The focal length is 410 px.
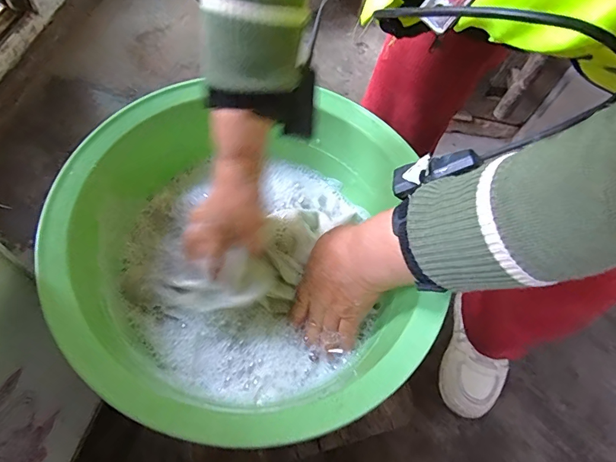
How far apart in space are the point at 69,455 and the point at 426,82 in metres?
0.710

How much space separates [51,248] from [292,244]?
0.747 feet

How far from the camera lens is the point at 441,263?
0.275 m

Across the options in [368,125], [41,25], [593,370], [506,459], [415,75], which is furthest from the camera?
[41,25]

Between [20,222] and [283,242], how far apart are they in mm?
675

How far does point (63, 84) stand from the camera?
1.006 m

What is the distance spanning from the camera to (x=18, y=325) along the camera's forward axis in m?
0.343

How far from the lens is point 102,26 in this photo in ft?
3.679

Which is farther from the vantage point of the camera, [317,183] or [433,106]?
[433,106]

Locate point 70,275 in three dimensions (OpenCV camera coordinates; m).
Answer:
(-0.200, 0.037, 0.338)

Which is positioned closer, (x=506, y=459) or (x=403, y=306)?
(x=403, y=306)

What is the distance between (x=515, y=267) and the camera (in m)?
0.238

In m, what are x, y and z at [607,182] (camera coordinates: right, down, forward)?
(0.137, -0.023, 0.193)

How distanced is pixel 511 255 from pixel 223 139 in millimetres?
233

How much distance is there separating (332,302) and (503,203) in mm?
211

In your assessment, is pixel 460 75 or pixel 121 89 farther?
pixel 121 89

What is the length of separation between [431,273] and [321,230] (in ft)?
0.722

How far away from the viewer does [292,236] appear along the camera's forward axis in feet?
1.481

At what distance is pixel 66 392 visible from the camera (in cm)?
46.3

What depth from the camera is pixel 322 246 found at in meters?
0.407

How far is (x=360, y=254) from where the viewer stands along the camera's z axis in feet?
1.135

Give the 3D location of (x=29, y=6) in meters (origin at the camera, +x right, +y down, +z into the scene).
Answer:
(-0.703, -0.566, 0.976)

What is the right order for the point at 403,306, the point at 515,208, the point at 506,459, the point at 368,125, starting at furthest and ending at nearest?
the point at 506,459, the point at 368,125, the point at 403,306, the point at 515,208
